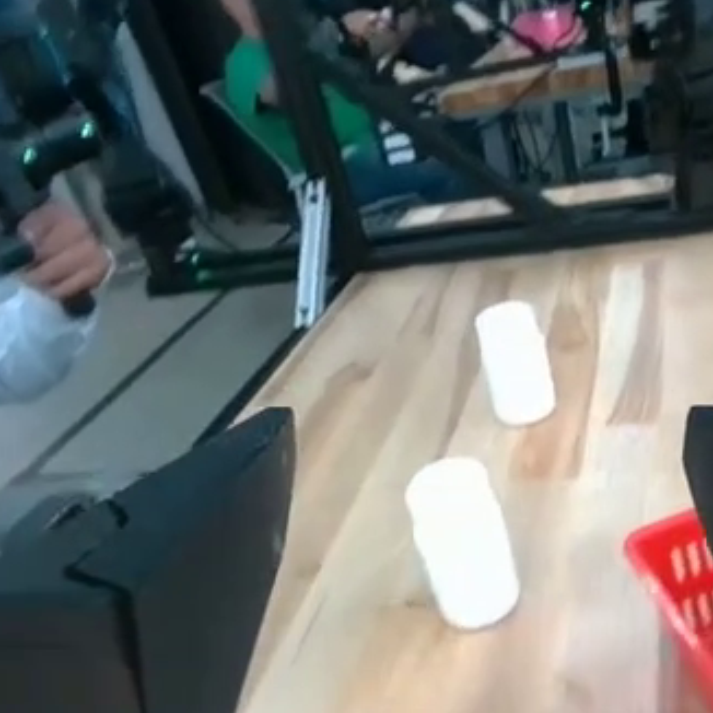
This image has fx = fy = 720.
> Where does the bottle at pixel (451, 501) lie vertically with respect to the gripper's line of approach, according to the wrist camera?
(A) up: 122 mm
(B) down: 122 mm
(B)
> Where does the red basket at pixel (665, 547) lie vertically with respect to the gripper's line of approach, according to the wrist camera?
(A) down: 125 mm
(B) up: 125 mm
(A)
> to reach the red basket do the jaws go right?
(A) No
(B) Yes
(B)
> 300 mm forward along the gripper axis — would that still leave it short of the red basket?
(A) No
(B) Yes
(A)
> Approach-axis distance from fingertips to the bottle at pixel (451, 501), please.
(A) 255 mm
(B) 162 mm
(B)
